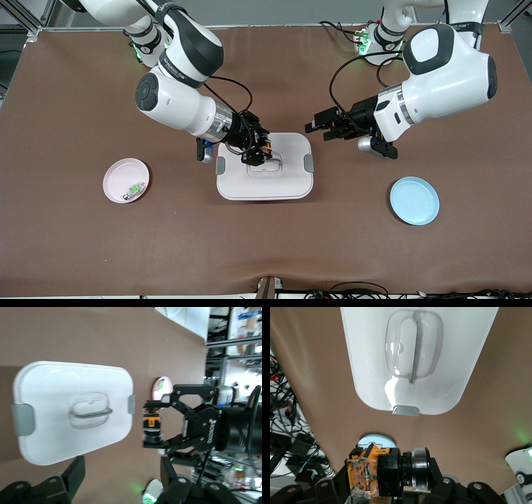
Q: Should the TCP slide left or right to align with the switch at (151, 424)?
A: From what I can see, right.
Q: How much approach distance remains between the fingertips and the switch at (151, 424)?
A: Close to 96 mm.
